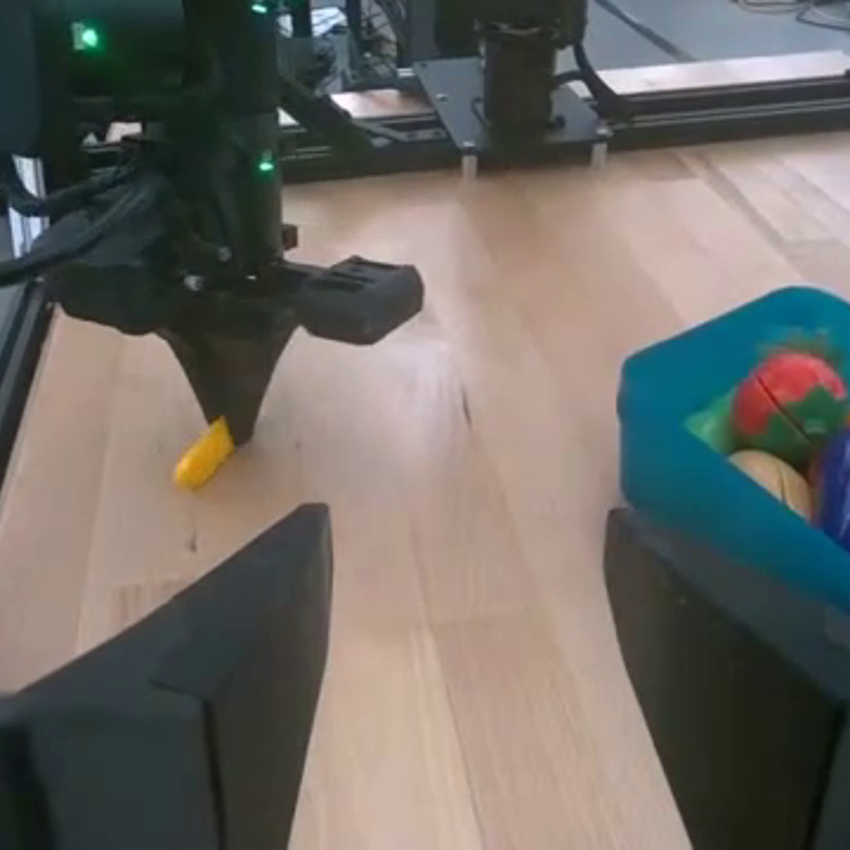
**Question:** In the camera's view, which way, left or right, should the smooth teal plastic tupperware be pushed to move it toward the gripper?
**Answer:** left

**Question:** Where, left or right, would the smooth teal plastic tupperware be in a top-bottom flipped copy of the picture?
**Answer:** right

